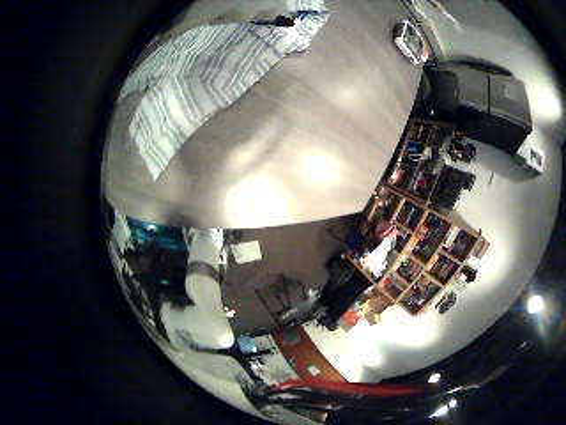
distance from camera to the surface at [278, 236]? About 50.4 inches from the camera.
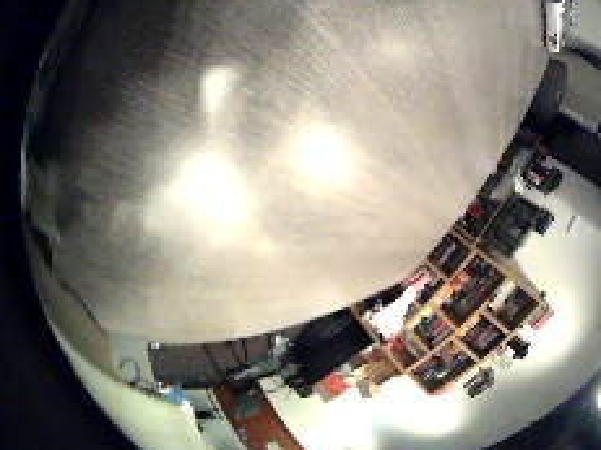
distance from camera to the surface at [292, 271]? About 7.4 inches from the camera.
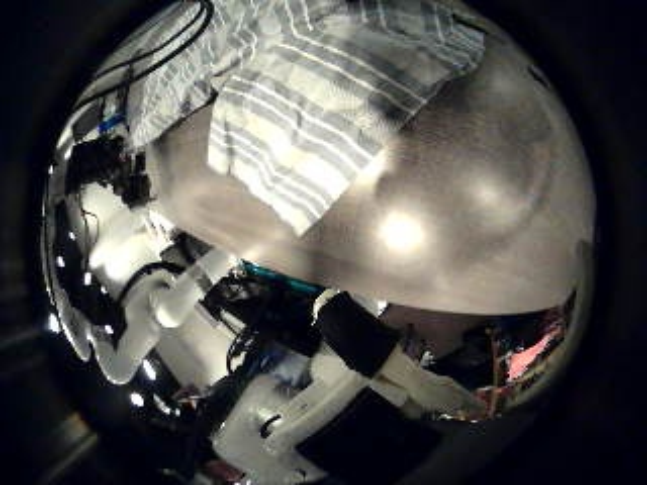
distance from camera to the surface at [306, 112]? About 4.1 inches from the camera.
